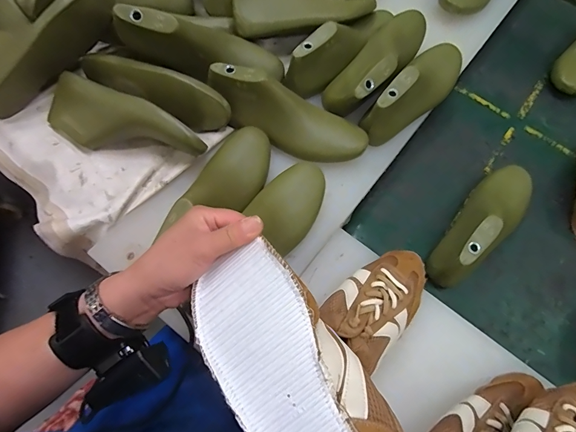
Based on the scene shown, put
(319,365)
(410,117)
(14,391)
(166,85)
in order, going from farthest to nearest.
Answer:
(410,117) > (166,85) > (14,391) > (319,365)

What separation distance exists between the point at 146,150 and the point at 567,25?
961 millimetres

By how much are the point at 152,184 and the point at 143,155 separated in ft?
0.17

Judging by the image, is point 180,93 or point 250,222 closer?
point 250,222

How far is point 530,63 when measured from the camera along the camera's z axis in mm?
733

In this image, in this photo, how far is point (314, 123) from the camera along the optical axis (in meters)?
0.53

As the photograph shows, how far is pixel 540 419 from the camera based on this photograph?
338 mm

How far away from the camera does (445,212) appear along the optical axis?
1.887 ft

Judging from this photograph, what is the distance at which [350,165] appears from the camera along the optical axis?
54.9 centimetres

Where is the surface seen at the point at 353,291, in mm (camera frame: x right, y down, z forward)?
(77, 88, 410)

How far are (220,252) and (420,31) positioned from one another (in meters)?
0.56

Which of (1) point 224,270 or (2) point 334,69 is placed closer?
(1) point 224,270

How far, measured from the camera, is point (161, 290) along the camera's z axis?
27.1cm

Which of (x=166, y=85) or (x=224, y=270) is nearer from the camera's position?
(x=224, y=270)

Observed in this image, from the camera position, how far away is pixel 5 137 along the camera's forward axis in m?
0.53

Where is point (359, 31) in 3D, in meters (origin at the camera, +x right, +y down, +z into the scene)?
(0.121, -0.313, 0.594)

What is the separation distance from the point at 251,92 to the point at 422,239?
345 mm

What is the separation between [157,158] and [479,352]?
1.703 feet

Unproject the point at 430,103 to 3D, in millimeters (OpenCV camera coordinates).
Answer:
(239, -188, 587)

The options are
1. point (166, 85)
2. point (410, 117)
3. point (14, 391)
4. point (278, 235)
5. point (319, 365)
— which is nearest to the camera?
point (319, 365)

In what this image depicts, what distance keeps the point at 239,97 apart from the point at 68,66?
0.28 m

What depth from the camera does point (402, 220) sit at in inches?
22.29

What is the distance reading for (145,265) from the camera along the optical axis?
271 mm
